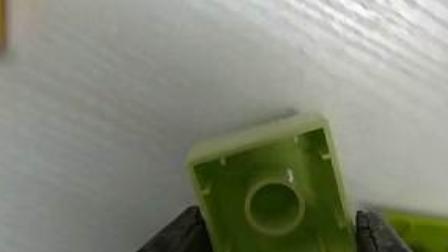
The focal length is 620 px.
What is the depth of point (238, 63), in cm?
16.1
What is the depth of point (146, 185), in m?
0.165
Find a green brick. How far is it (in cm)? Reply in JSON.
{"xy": [268, 185], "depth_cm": 13.7}
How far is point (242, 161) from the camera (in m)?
0.140
